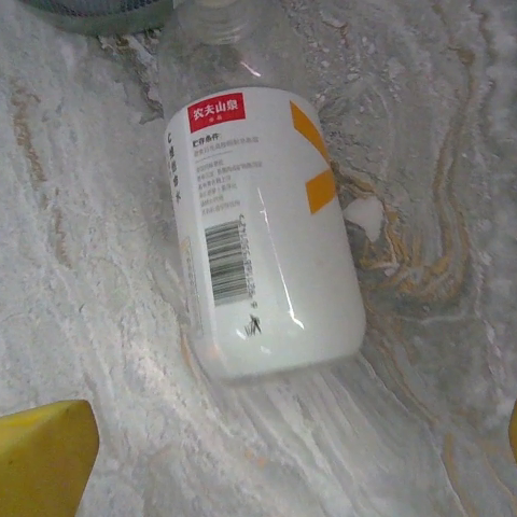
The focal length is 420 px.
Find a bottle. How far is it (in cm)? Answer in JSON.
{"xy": [275, 302], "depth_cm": 13.8}
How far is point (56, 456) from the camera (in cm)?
8.0
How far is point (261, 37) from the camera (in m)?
0.203
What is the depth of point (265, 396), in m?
0.202
